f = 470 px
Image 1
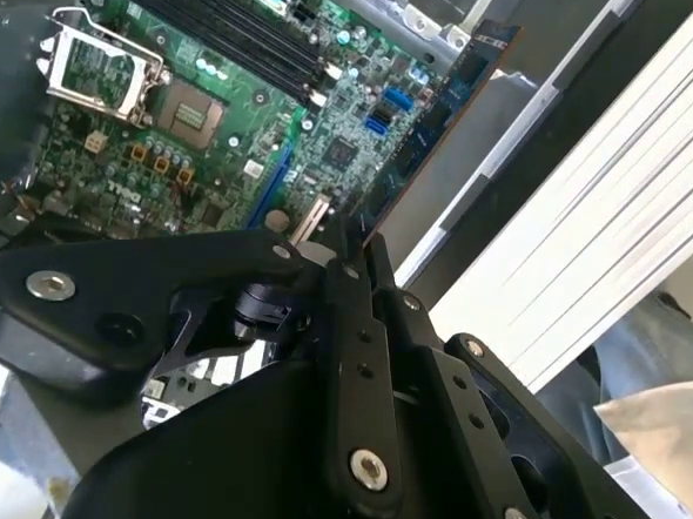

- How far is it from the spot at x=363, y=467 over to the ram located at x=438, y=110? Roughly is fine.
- 108 mm
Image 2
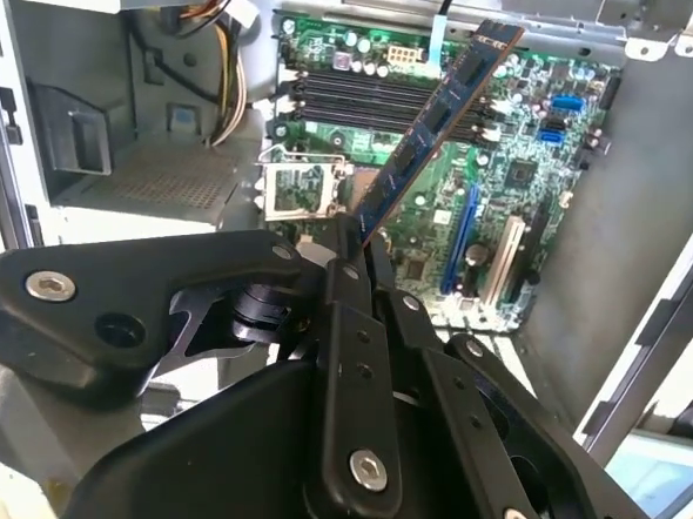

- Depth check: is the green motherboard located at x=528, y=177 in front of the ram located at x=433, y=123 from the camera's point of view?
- No
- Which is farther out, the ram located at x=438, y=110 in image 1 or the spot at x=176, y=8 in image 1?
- The spot at x=176, y=8 in image 1
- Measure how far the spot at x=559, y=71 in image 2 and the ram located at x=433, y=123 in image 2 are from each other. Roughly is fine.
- 247 mm
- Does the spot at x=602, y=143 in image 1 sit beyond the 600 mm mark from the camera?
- No
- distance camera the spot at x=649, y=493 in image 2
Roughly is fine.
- 537 mm
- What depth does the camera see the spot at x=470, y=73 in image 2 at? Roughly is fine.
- 132 mm
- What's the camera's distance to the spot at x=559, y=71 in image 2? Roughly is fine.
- 329 mm
